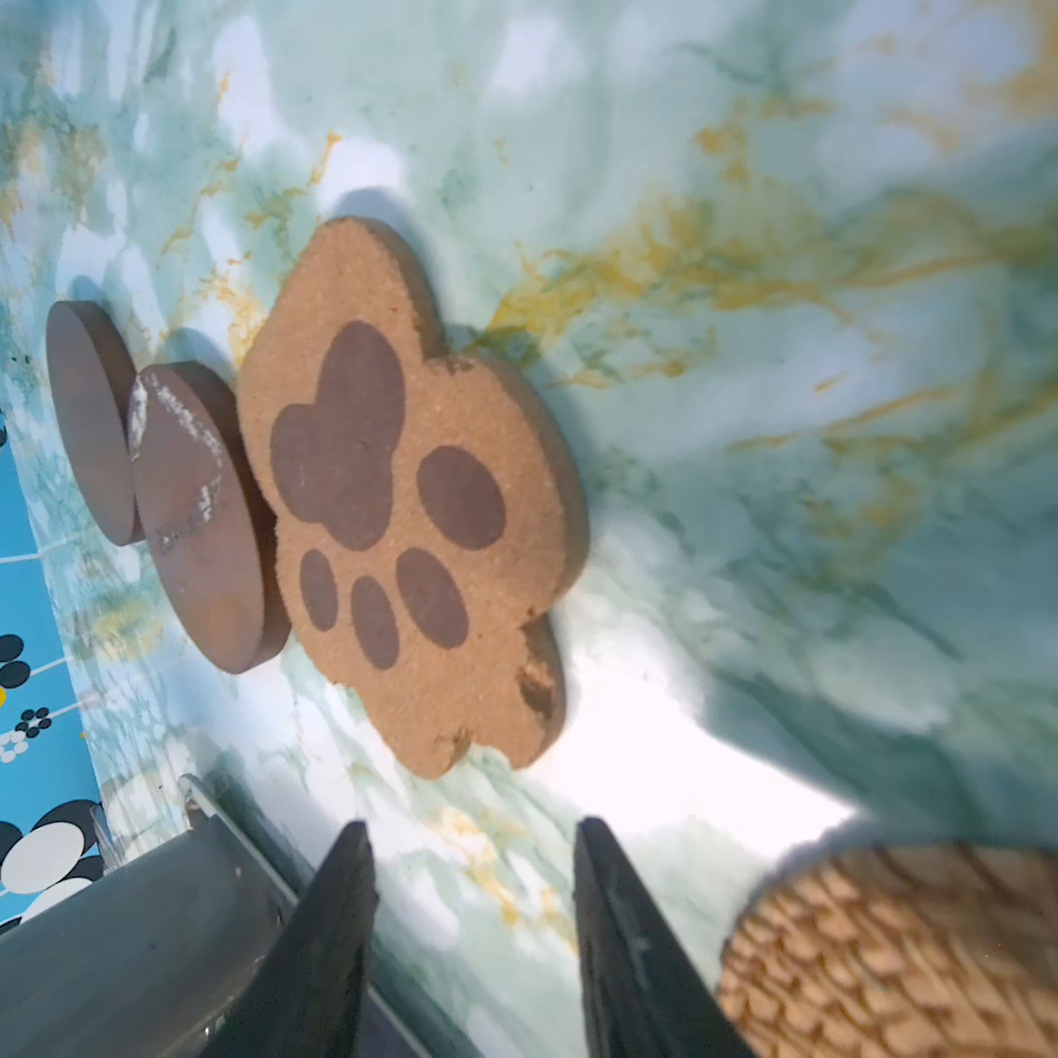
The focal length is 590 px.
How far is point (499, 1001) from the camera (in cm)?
16.9
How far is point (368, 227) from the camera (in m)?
0.123
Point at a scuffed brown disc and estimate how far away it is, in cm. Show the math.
Position in the image: (208, 519)
Edges: (155, 365), (256, 664)
Span in the image = √((256 - 155)² + (664 - 365)²) = 316 px
True span ≈ 10.4 cm
Depth = focal length · true span / span in the image = 590 · 10.4 / 316 = 19.4 cm
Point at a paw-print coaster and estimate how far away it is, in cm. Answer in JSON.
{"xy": [414, 472], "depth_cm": 12.9}
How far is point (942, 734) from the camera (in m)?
0.076
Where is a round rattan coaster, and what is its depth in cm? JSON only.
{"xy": [949, 949], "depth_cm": 7.7}
